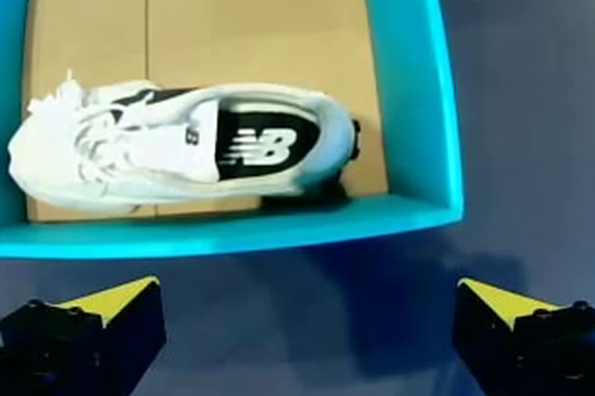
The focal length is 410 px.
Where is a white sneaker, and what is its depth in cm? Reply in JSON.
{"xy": [121, 146], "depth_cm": 25.8}
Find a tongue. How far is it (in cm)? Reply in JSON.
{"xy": [177, 150], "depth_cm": 25.1}
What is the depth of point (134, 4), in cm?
35.5
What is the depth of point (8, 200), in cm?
30.6
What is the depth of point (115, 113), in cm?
27.0
